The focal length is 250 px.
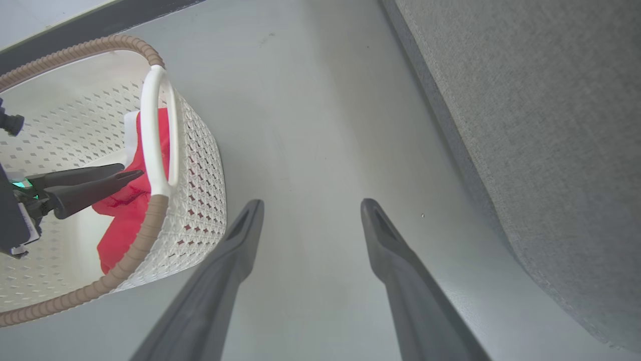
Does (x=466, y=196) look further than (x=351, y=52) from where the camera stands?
No

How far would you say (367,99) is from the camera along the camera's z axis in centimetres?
33.4

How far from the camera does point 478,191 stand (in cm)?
19.3

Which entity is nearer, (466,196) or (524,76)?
(524,76)

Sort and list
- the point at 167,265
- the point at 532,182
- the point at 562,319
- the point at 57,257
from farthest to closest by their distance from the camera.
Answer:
the point at 57,257 > the point at 562,319 > the point at 167,265 > the point at 532,182

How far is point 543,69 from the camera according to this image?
10.8 cm

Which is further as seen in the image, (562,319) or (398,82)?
(398,82)

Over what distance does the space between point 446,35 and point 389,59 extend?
0.194 m

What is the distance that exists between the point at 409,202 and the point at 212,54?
1.233 feet

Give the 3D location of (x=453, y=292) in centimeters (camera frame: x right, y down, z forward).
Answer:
(14.3, 10.1, 26.4)

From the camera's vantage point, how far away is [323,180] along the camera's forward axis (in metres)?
0.315

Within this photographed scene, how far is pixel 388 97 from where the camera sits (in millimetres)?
330

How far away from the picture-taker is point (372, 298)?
0.273 meters

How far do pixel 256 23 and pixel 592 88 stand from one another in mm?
438

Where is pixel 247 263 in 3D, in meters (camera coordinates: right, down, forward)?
(-0.027, 0.024, 0.090)

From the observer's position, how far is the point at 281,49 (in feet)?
1.222

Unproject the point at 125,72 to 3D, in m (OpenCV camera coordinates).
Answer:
(-0.203, -0.131, 0.246)

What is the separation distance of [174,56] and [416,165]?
16.50 inches

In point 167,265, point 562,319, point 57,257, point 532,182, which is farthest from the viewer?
point 57,257

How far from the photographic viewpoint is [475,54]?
0.480 feet

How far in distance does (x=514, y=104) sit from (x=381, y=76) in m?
0.242

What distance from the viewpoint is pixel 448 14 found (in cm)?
16.0

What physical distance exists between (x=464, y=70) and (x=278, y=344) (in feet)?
1.010
